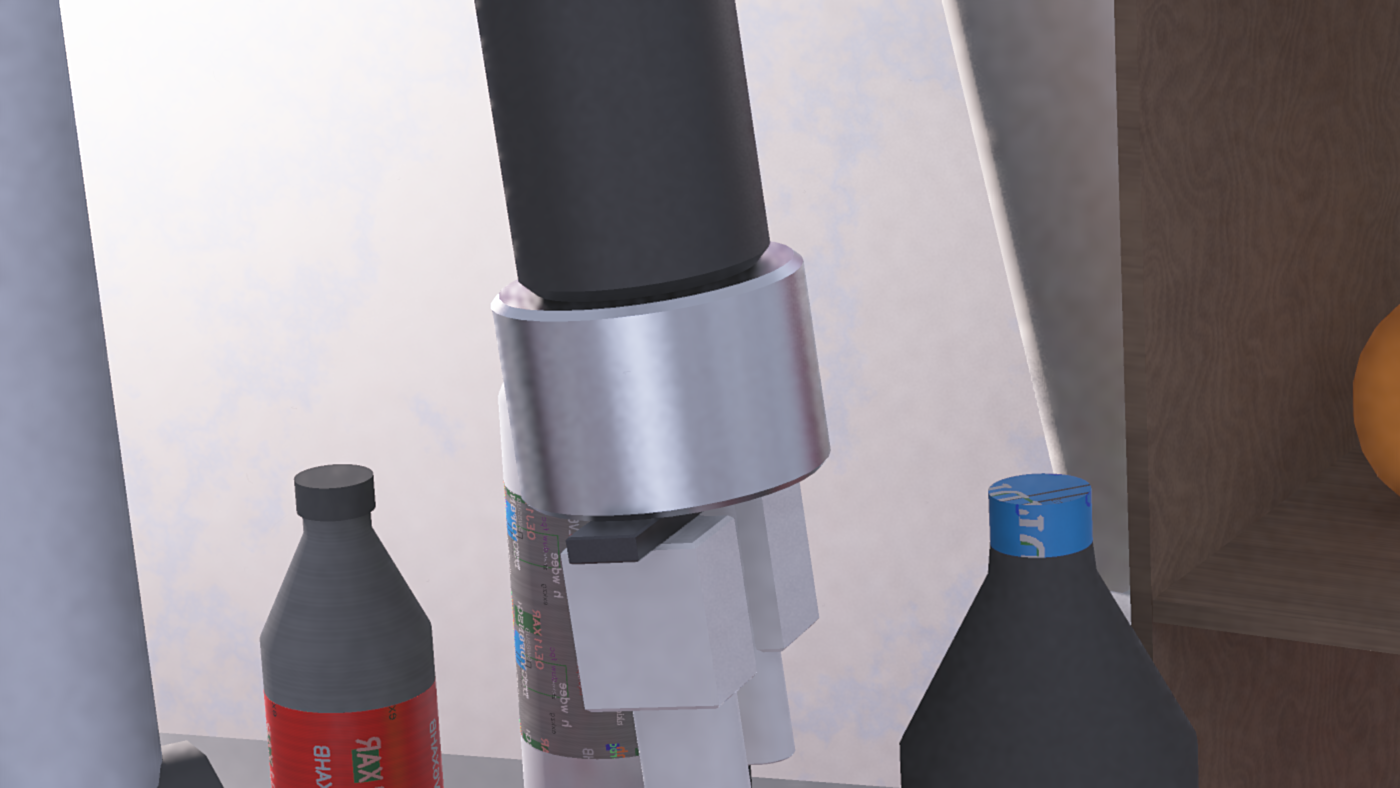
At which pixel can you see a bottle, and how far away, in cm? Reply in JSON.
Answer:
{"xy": [348, 652], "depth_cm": 176.9}

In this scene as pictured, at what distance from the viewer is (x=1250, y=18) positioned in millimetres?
1477

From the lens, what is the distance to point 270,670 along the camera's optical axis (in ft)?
5.858

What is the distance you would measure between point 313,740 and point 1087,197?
1.158ft

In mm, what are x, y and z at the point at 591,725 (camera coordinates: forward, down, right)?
(1939, 135, -44)

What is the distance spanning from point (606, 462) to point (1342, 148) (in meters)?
0.610

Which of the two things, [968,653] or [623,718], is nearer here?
[968,653]

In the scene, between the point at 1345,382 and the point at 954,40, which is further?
the point at 954,40

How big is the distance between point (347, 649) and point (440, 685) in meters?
0.644

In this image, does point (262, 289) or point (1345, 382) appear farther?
point (262, 289)

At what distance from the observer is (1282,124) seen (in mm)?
1508

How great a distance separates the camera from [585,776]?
194.7cm

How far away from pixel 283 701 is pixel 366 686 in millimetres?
34

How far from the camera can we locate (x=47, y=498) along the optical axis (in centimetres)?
143.6

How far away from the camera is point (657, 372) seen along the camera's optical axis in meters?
0.991

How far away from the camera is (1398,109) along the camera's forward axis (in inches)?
62.81

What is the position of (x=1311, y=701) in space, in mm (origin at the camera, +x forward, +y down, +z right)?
(1579, 102, 203)

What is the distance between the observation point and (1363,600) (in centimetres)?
144.4
